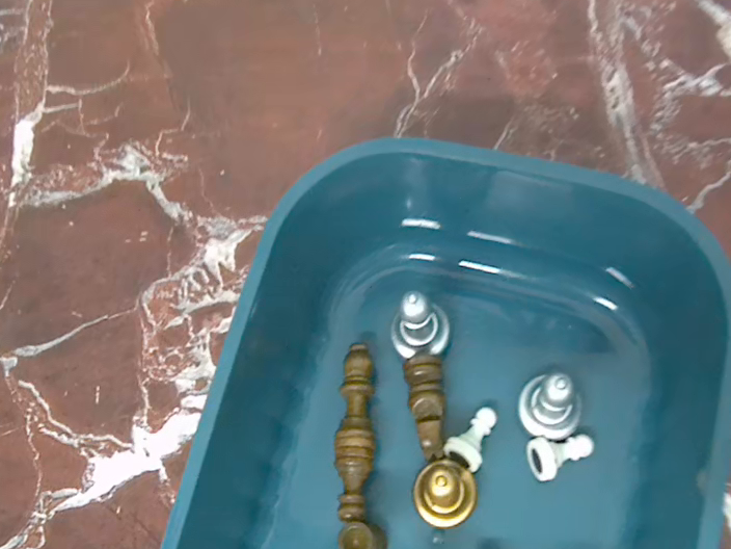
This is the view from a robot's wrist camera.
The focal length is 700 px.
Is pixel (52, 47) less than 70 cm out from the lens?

yes

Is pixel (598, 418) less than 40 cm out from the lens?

yes

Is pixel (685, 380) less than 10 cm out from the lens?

no

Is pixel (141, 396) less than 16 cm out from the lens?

no

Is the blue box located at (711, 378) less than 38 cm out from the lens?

yes

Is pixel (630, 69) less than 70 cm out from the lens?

yes

